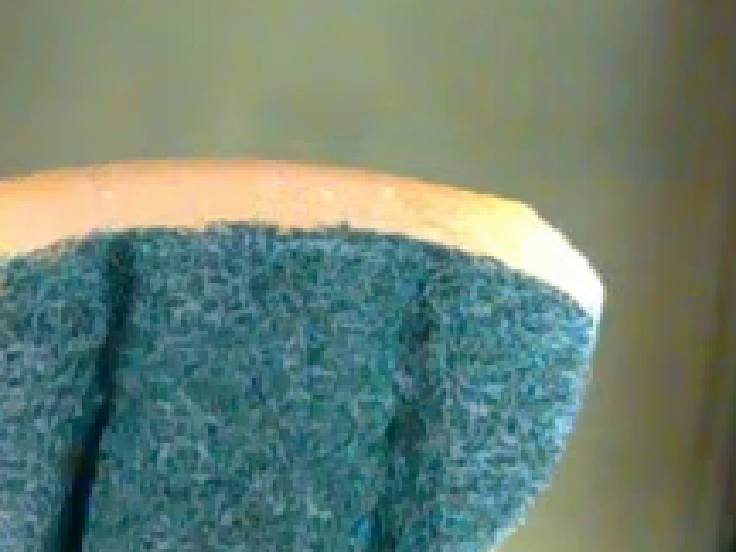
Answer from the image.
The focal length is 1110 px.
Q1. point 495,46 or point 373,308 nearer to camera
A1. point 373,308

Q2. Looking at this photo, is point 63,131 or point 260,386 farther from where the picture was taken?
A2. point 63,131

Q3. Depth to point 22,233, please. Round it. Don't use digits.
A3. three inches

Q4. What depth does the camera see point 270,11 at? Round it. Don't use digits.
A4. eight inches

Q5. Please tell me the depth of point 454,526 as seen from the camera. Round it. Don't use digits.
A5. four inches

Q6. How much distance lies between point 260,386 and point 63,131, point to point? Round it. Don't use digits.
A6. five inches

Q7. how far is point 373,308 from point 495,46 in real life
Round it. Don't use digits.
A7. five inches

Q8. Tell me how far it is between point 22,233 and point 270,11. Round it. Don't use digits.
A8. five inches

